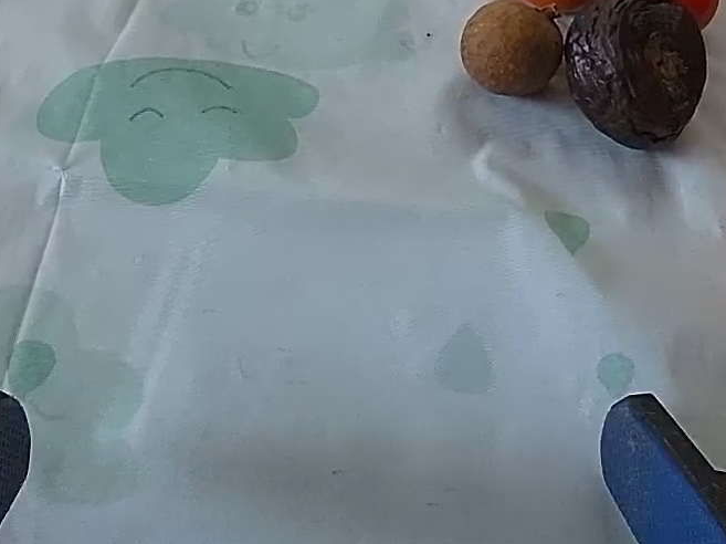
Input: Within the frame, could more equal-width items be lined up side by side to the left of the dark wrinkled fruit at (639, 65) than to its right?
Output: yes
Input: Which way, left or right in the camera's view, would the small round brown fruit at (509, 45) move if kicked on the side turned away from the dark wrinkled fruit at (639, 65)?
Output: right
